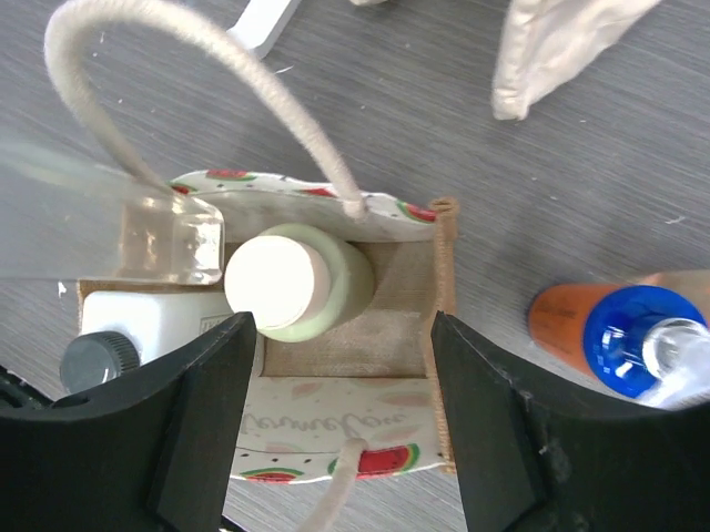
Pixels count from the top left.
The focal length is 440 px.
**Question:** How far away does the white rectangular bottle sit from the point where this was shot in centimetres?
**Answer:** Along the camera's viewing axis, the white rectangular bottle is 22 cm out.

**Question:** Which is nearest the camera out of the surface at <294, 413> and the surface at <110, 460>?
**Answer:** Looking at the surface at <294, 413> and the surface at <110, 460>, the camera sits closer to the surface at <110, 460>.

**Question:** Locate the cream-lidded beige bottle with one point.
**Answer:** <283, 283>

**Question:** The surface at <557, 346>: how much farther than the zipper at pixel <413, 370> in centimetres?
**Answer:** This photo doesn't show any zipper.

